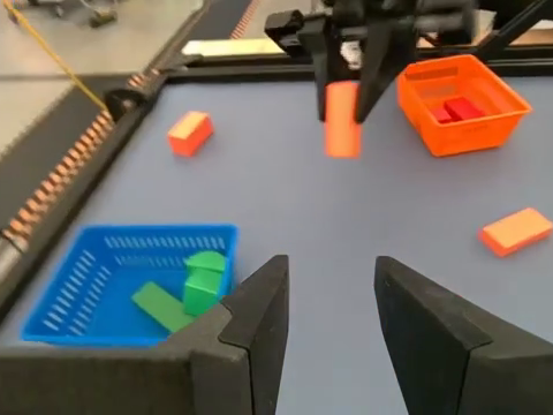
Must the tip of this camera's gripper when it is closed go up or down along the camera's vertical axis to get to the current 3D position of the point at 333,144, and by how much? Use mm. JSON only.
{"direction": "up", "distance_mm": 74}

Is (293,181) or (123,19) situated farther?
(123,19)

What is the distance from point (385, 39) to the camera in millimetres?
288

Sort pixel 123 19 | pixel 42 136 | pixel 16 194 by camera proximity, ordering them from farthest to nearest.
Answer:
pixel 123 19
pixel 42 136
pixel 16 194

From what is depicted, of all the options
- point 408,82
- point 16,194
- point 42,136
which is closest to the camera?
point 408,82

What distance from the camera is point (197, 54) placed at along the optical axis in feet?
2.310

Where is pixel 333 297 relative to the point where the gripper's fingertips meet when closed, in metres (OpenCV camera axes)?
(0.035, 0.062, 0.228)

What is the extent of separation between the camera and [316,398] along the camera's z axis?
0.279 meters

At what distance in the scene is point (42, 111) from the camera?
100.72 inches

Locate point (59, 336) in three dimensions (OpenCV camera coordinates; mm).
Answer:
(-164, 97, 289)

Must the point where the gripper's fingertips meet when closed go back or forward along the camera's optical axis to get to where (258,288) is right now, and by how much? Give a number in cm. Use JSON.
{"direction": "back", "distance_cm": 2.6}

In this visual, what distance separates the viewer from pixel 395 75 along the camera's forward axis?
32.2cm

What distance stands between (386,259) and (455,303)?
2.9cm

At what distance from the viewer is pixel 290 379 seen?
11.48 inches

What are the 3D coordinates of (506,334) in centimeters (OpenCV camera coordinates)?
(3.8, 2.1, 5.9)

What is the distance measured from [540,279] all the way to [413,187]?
0.156 m

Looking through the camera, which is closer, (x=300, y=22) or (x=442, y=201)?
(x=300, y=22)

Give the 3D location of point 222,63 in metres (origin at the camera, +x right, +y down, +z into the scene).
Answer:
(-0.095, -0.259, 0.682)

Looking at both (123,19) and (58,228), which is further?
(123,19)

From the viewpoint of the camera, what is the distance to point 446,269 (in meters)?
0.340

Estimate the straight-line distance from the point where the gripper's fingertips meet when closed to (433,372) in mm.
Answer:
44

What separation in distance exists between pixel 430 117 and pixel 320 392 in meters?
0.316

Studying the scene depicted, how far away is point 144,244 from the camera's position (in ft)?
1.198

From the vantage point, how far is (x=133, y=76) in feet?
9.106

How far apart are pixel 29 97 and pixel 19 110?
0.161 m

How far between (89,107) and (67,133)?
279 mm

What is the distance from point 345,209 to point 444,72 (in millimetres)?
270
